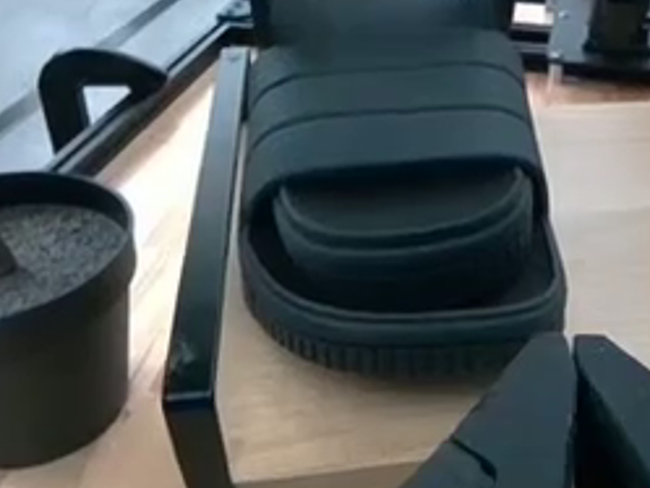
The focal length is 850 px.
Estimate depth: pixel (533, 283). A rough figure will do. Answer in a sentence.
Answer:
Measured from the camera, pixel (533, 283) is 9 inches away.
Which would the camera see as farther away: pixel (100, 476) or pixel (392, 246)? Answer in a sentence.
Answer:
From the camera's viewpoint, the farther of pixel (100, 476) and pixel (392, 246) is pixel (100, 476).
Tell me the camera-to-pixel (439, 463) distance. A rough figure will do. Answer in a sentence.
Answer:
Pixel (439, 463) is at a depth of 3 inches.
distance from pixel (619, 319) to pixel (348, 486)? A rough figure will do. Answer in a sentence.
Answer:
From pixel (619, 319) to pixel (348, 486) it is 4 inches.
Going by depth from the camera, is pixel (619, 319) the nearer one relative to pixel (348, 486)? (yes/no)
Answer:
No
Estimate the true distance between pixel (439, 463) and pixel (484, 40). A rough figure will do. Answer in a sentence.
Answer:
The Euclidean distance from pixel (439, 463) to pixel (484, 40) measures 9 inches.
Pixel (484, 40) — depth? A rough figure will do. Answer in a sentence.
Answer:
Measured from the camera, pixel (484, 40) is 11 inches away.
